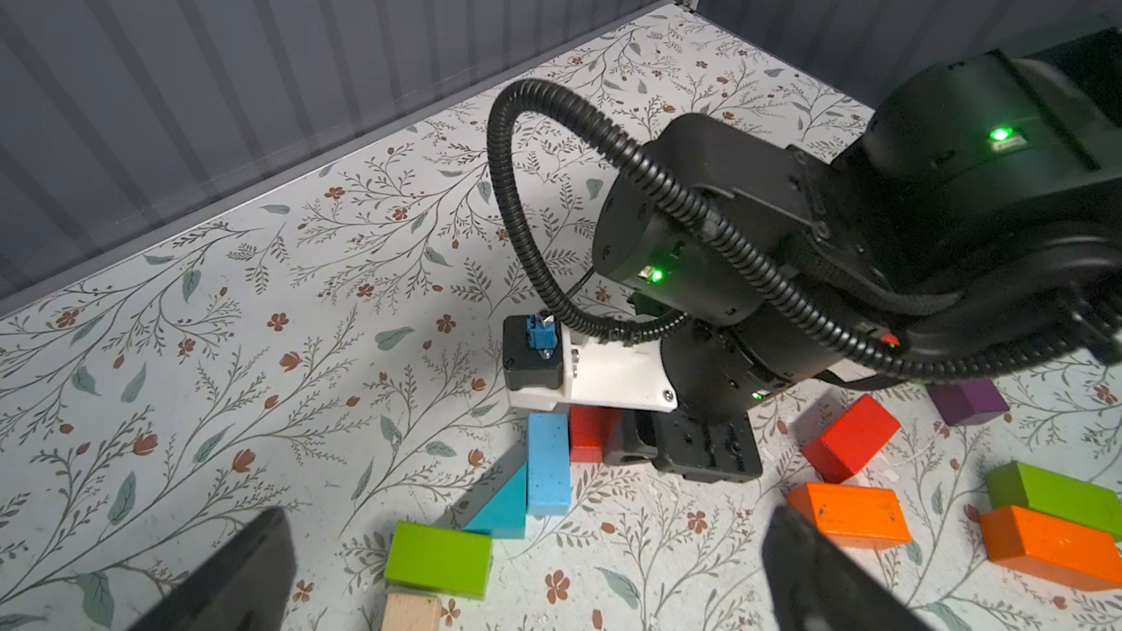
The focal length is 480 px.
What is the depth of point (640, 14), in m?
0.748
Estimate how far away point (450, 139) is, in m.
0.554
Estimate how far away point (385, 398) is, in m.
0.371
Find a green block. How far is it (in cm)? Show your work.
Pixel: (442, 560)
Opposite edges: (390, 551), (489, 568)
Apparent size = √((489 − 390)² + (568 − 551)²) = 100 px
Actual size ≈ 5.9 cm
Distance = focal length × actual size / apparent size = 480 × 5.9 / 100 = 28.3 cm
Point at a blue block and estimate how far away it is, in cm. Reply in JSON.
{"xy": [547, 426], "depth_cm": 33.3}
